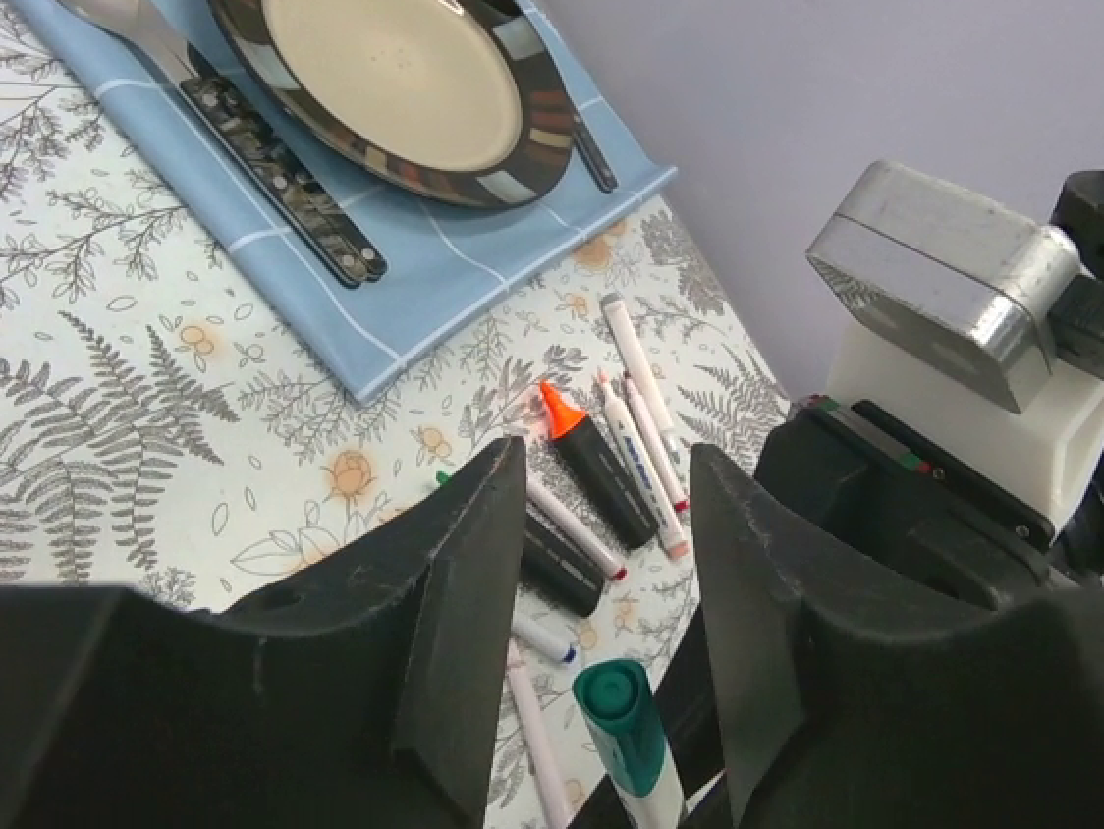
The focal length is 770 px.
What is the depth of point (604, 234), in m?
0.516
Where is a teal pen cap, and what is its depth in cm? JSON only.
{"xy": [613, 688], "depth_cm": 12.9}
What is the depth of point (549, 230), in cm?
46.1
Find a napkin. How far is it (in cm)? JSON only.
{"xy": [456, 260], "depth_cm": 40.7}
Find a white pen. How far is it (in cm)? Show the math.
Location: (631, 442)
Opposite edges: (598, 373), (682, 557)
Apparent size = sqrt((682 - 598)^2 + (557 - 373)^2) = 202 px
Actual size ≈ 11.3 cm
Distance from the camera = focal length * actual size / apparent size = 770 * 11.3 / 202 = 43.1 cm
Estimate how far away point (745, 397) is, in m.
0.541
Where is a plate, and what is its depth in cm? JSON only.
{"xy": [374, 26], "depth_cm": 43.8}
